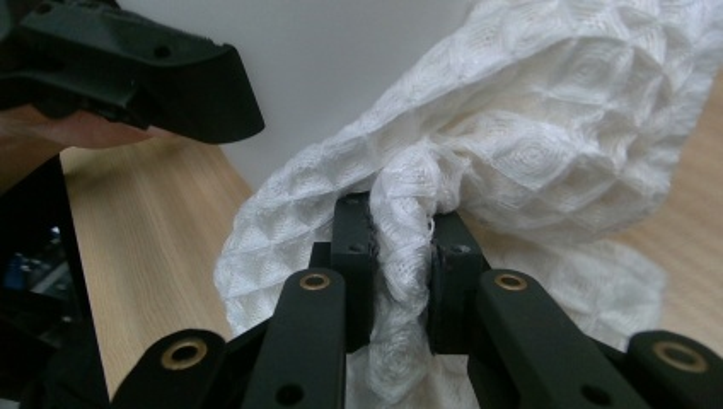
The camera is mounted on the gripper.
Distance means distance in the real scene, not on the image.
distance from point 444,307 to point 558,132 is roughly 48 mm
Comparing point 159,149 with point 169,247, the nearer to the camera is point 169,247.
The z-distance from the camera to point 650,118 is 90 mm.
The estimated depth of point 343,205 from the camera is 96 mm.
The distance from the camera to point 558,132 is 85 mm.
